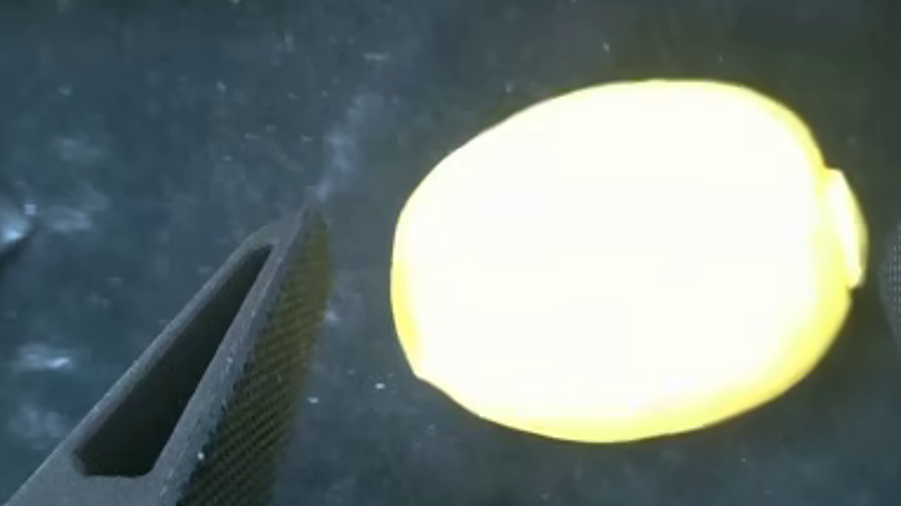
How broad is the lemon at (619, 356)? Roughly is fine. Approx. 8 centimeters
